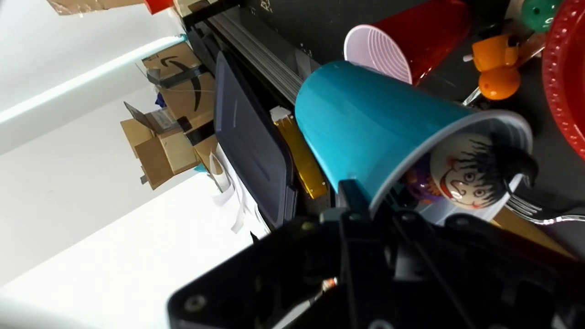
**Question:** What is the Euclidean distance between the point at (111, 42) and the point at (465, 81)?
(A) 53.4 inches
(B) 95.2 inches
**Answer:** A

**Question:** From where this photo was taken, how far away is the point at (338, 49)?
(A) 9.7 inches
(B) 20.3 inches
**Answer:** B

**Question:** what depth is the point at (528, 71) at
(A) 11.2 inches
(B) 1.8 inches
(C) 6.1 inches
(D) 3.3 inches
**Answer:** A

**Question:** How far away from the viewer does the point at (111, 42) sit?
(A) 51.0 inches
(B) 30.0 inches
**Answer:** A

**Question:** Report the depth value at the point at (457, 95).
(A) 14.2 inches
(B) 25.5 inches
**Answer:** A

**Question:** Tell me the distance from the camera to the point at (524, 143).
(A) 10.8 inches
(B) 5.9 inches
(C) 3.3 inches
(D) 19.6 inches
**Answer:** B

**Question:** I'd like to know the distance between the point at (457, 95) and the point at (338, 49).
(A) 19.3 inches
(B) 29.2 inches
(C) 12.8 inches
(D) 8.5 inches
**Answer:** D

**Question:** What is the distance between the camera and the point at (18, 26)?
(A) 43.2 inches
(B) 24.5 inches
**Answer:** A

